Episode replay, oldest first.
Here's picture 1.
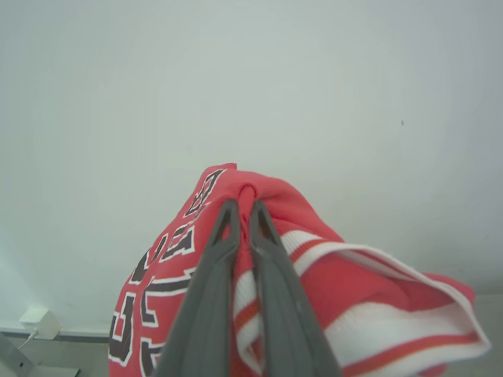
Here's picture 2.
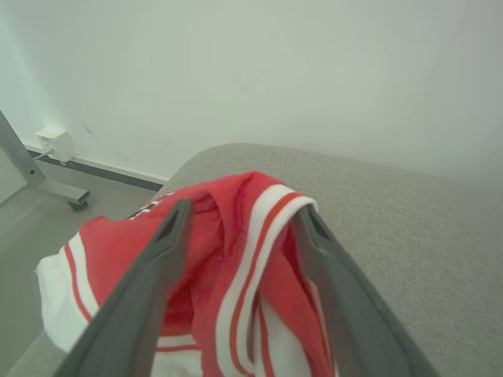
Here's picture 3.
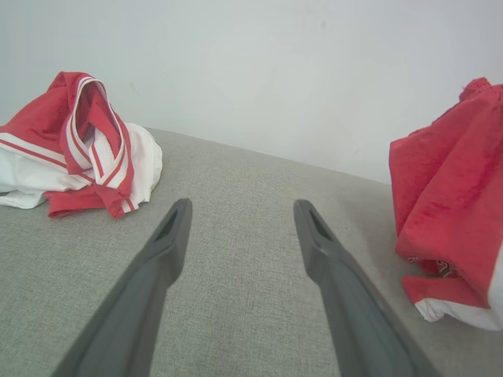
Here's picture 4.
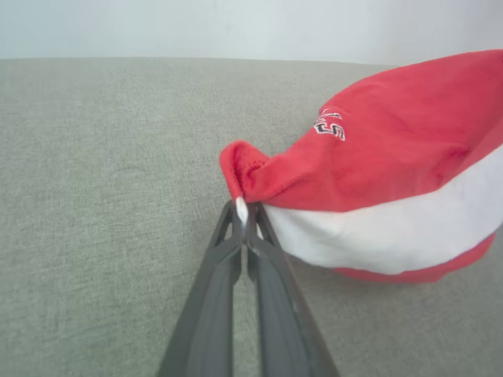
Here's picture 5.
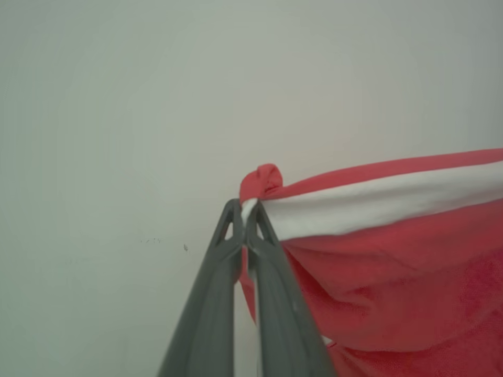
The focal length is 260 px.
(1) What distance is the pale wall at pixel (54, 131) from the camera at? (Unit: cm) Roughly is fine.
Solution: 21 centimeters.
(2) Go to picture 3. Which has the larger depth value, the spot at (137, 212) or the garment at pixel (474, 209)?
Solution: Looks like the spot at (137, 212).
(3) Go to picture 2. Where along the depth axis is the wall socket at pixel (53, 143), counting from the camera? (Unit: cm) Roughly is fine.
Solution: Estimated at 67 centimeters.
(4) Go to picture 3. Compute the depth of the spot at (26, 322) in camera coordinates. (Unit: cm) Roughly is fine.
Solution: 16 centimeters or so.
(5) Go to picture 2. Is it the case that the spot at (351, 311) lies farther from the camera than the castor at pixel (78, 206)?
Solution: nope
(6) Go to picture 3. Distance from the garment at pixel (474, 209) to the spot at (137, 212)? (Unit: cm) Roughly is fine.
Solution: Approximately 31 centimeters.
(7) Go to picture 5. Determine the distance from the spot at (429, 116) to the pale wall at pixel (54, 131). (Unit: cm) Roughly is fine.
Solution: 50 centimeters
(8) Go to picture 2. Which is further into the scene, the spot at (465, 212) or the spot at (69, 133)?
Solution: The spot at (69, 133) sits farther back.
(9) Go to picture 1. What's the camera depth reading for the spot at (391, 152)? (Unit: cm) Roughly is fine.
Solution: Its depth is about 43 centimeters.
